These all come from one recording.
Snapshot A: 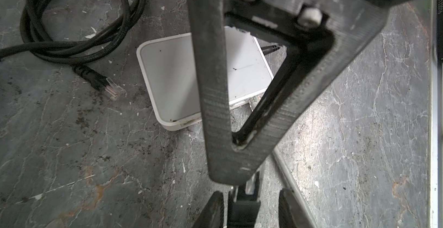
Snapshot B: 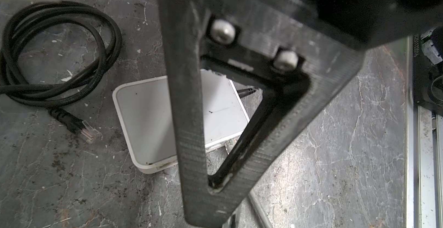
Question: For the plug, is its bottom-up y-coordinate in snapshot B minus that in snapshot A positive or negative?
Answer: negative

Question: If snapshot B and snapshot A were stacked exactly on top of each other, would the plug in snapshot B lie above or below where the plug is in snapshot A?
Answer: below

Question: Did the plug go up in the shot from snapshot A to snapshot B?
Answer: no

